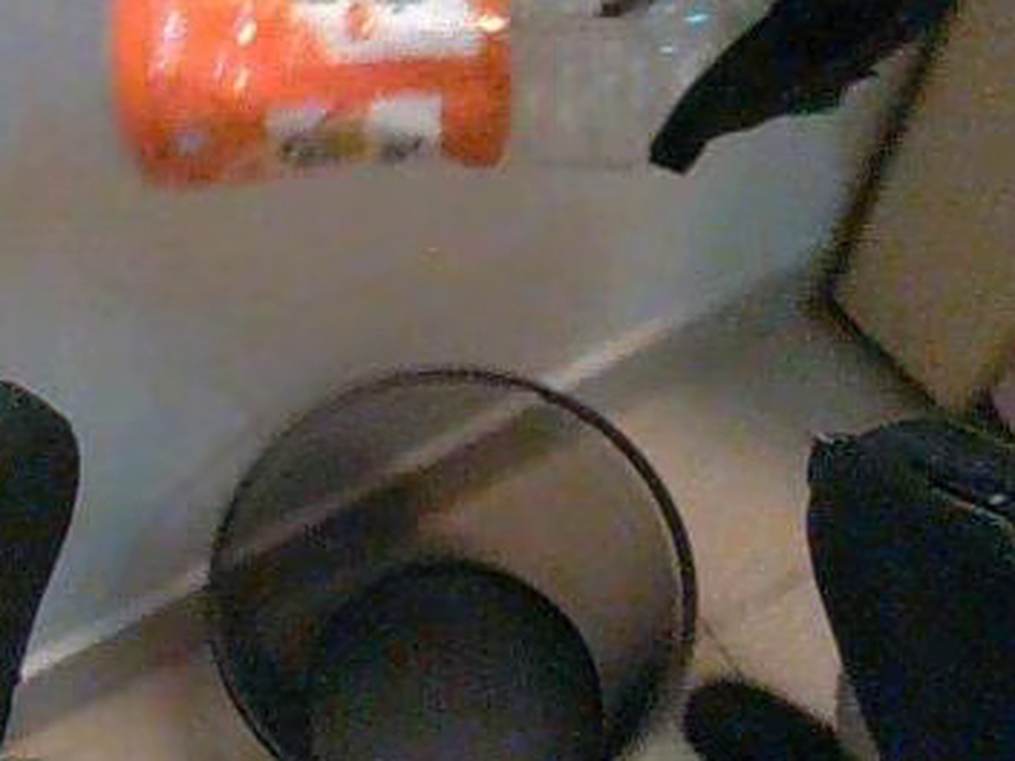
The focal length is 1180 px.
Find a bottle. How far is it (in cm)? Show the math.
Position in the image: (263, 67)
Endpoints: (116, 73), (704, 61)
Size in pixels = √((704 − 116)² + (73 − 61)²) = 588 px
True size ≈ 16.0 cm
Depth = focal length × true size / size in pixels = 1180 × 16.0 / 588 = 32.1 cm
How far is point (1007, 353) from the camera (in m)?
0.83
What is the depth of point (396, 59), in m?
0.31
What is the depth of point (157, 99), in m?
0.31
